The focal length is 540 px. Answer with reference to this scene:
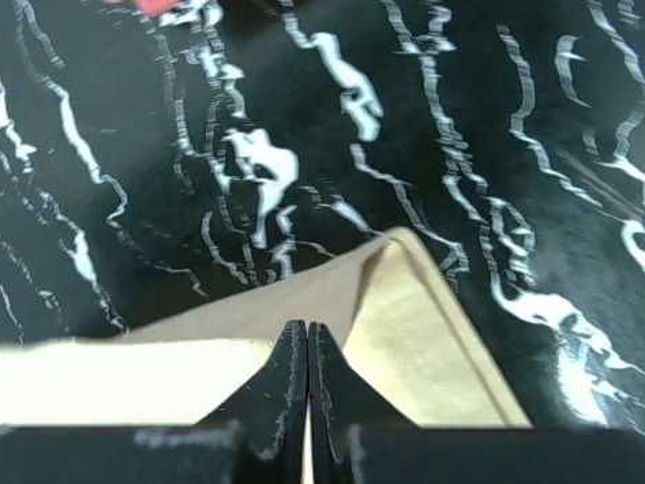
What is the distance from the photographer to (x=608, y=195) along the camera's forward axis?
0.21 metres

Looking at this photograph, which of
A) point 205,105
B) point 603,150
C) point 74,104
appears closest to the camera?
point 603,150

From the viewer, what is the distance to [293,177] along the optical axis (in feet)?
0.83

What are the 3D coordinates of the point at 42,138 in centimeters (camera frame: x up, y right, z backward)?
(5.7, -15.5, -29.4)

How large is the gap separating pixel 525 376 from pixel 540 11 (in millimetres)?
152

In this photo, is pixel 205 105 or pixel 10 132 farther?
pixel 10 132

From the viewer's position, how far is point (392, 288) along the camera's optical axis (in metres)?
0.25

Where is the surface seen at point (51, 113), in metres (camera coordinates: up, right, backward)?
(0.070, -0.148, -0.289)

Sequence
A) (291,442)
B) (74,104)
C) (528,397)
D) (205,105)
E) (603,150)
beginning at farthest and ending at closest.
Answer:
(74,104)
(205,105)
(528,397)
(603,150)
(291,442)

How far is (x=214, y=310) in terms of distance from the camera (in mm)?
276

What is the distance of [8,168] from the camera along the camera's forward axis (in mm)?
304

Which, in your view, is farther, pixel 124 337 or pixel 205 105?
pixel 124 337

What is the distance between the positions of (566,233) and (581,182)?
2.2 cm

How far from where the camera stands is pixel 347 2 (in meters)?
0.23

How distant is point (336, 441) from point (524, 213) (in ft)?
0.59

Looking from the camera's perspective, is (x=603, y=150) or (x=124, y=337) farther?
(x=124, y=337)

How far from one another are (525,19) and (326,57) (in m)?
0.08

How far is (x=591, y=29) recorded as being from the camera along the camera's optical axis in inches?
8.24

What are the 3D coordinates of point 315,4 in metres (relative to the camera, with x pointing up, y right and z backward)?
(0.104, -0.003, -0.239)

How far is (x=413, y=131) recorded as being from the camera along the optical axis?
234 millimetres

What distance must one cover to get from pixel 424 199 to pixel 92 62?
18.5 centimetres

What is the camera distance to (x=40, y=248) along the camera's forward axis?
306 millimetres
